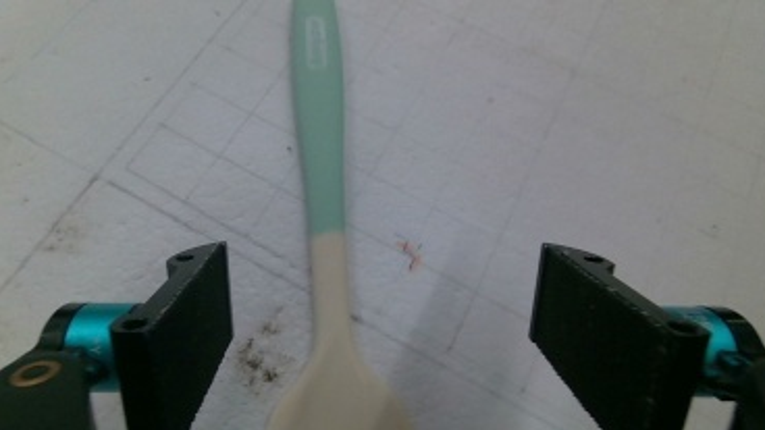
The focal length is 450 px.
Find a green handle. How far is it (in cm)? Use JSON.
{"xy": [319, 98], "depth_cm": 16.2}
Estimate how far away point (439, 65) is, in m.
0.17
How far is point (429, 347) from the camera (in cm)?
13.4
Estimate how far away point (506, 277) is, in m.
0.14
